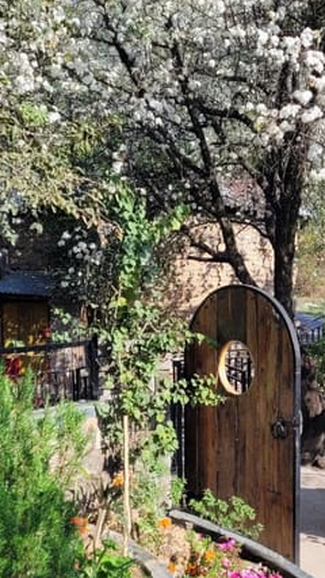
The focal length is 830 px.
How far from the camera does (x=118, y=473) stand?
5.77 m

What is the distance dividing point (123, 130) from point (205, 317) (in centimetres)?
416

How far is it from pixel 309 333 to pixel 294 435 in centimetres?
876

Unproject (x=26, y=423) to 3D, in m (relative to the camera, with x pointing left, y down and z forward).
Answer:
(0.50, 0.49, 3.03)

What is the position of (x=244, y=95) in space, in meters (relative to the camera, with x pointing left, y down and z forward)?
(-0.96, -2.25, 9.69)

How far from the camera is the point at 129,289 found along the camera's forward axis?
5564mm

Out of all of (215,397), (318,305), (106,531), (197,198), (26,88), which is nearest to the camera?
(106,531)

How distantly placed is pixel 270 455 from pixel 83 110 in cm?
576

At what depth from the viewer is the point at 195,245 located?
1096cm

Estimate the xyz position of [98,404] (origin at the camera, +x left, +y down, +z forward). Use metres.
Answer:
(0.44, 0.79, 5.66)

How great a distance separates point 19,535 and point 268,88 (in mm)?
7887

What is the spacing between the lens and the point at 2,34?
8.76 meters

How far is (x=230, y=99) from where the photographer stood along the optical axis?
1007cm

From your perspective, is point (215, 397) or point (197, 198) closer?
point (215, 397)

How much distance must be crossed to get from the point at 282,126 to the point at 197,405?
341 cm

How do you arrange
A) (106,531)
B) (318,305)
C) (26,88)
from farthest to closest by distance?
(318,305) → (26,88) → (106,531)

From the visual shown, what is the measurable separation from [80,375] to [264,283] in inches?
378

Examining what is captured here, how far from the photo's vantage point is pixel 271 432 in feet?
19.8

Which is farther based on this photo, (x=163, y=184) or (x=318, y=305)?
(x=318, y=305)

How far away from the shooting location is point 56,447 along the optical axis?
3159mm

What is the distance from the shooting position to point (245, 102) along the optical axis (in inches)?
381

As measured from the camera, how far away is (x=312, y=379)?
11.4m

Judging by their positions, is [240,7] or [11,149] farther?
[240,7]
